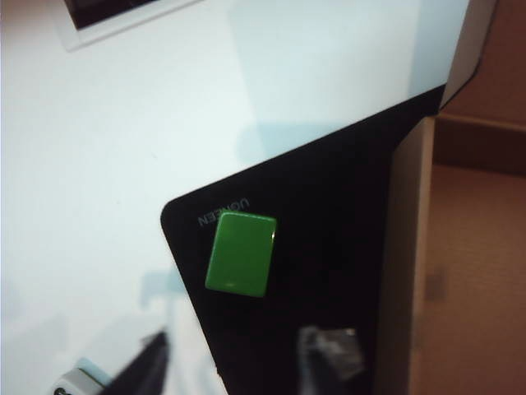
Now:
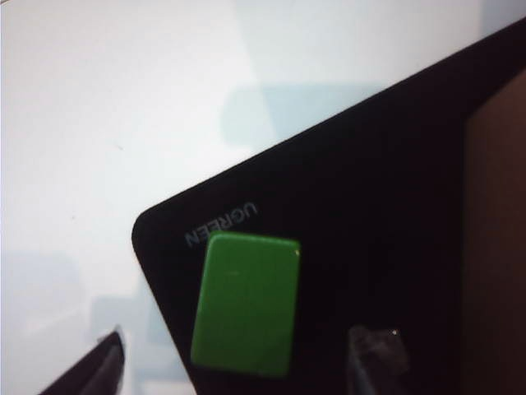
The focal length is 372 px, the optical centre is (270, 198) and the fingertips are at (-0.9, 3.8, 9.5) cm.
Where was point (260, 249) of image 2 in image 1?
[251, 222]
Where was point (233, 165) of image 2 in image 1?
[234, 173]
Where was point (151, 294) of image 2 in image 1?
[172, 255]
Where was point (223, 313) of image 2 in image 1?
[227, 258]
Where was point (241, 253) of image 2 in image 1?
[240, 223]
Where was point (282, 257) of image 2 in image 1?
[265, 228]
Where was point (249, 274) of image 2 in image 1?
[245, 236]
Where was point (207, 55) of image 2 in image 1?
[222, 98]
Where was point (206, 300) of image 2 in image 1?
[217, 250]
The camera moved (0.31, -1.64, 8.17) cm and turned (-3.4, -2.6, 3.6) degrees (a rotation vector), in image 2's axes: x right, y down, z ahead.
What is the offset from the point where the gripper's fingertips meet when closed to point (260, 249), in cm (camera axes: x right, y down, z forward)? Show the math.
In image 1: (251, 222)
Lens distortion: small
Without the rotation = (251, 222) rotated by (3.4, 2.6, -3.6) degrees = (269, 200)
Parallax in y = 200 - 249 = -49 px
Pixels from centre = 200 - 198 = 2 px
Depth = (focal length * move down - pixels from centre * move ahead) / parallax = (372 * (-1.64) - 2 * 8.17) / (-49) = (-610.08 - 16.34) / (-49) = -626.42 / (-49) = 12.8 cm
Right of the camera = (x - centre x) * depth / focal length = (260 - 270) * 12.8 / 372 = -0.3 cm
Down from the camera = (y - centre y) * depth / focal length = (249 - 198) * 12.8 / 372 = 1.8 cm
From the fingertips = (right, down, depth) - fingertips = (-0.3, 1.8, 12.8) - (-0.9, 3.8, 9.5) = (0.6, -2.0, 3.3) cm
Between the fingers? no
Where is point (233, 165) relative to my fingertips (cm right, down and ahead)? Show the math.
In image 1: (234, 173)
Lens distortion: small
Without the rotation = (234, 173) rotated by (3.4, 2.6, -3.6) degrees = (249, 153)
Parallax in x = 249 - 233 = 16 px
Pixels from centre = 249 - 270 = -21 px
Depth = (focal length * move right - pixels from centre * move ahead) / parallax = (372 * 0.31 - (-21) * 8.17) / 16 = (115.32 - (-171.57)) / 16 = 286.89 / 16 = 17.9 cm
Right of the camera = (x - centre x) * depth / focal length = (233 - 270) * 17.9 / 372 = -1.8 cm
Down from the camera = (y - centre y) * depth / focal length = (165 - 198) * 17.9 / 372 = -1.6 cm
From the fingertips = (right, down, depth) - fingertips = (-1.8, -1.6, 17.9) - (-0.9, 3.8, 9.5) = (-0.9, -5.4, 8.4) cm
Between the fingers? no
